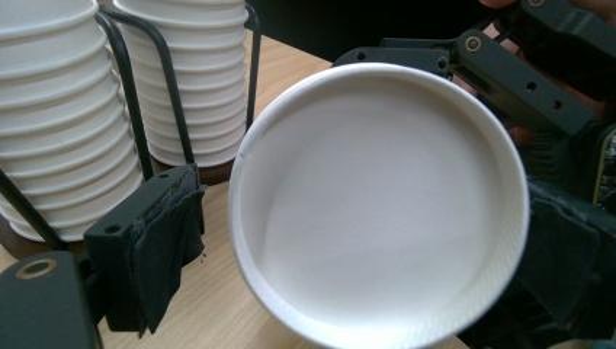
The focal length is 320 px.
Q: Can you tell how far the spot at (564, 207) is from the camera?
A: 72 millimetres.
Q: Under 110 millimetres from the camera, the spot at (70, 54)?
A: Nope.
Q: The spot at (193, 294) is how far from the spot at (70, 54)?
A: 146 millimetres.
Q: How far back from the lens is the spot at (362, 275)?
A: 84 millimetres.
Q: Which has more distance from the camera: the spot at (119, 135) or the spot at (285, 79)?
A: The spot at (285, 79).
Q: Measure the straight-line distance from the spot at (485, 224) to the spot at (564, 207).
A: 17 millimetres.
